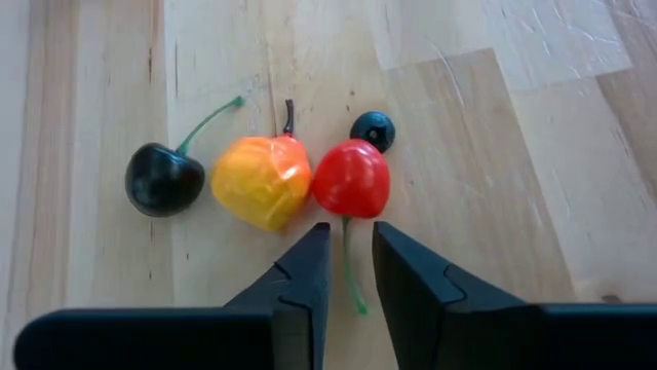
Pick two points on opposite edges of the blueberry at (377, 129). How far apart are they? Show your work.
Actual span ≈ 1.4 cm
Endpoints: (356, 119), (393, 138)
Apparent span = sqrt((393 - 356)^2 + (138 - 119)^2) = 42 px
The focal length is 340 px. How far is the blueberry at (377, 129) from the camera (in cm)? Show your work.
Depth = focal length * actual span / apparent span = 340 * 1.4 / 42 = 11.3 cm
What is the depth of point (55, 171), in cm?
14.1
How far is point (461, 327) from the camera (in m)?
0.056
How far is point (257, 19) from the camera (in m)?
0.145
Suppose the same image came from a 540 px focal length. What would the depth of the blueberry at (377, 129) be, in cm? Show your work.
Depth = focal length * actual span / apparent span = 540 * 1.4 / 42 = 18.0 cm
